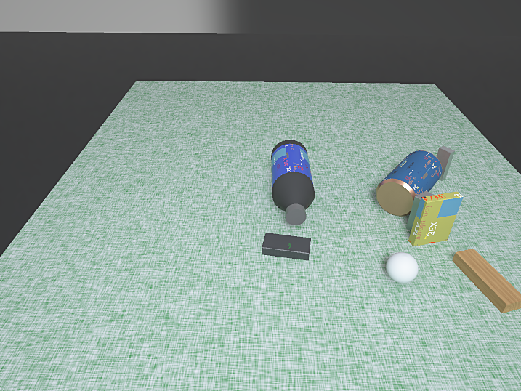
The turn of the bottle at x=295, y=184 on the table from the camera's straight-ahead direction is 0 deg.
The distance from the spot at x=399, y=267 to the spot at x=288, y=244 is 14.9 centimeters.
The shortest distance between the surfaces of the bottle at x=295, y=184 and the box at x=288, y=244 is 1.9 centimeters.
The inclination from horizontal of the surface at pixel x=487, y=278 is 1 deg.
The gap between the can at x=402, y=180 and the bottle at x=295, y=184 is 10.0 centimeters.
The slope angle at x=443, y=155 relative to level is 90 deg.
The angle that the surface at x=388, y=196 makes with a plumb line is 0 deg.
